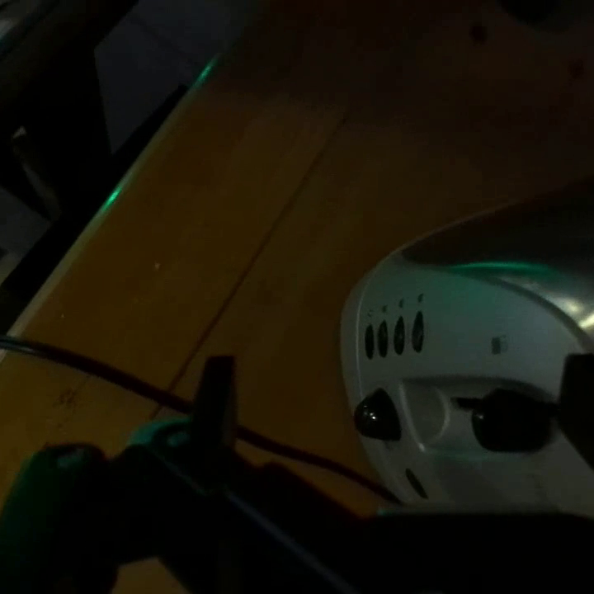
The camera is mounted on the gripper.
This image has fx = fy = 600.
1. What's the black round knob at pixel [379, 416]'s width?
21 mm
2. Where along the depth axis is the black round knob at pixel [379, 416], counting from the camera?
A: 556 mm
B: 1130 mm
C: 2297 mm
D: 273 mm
D: 273 mm
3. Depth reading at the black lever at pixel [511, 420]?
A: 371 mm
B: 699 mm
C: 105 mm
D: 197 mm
D: 197 mm
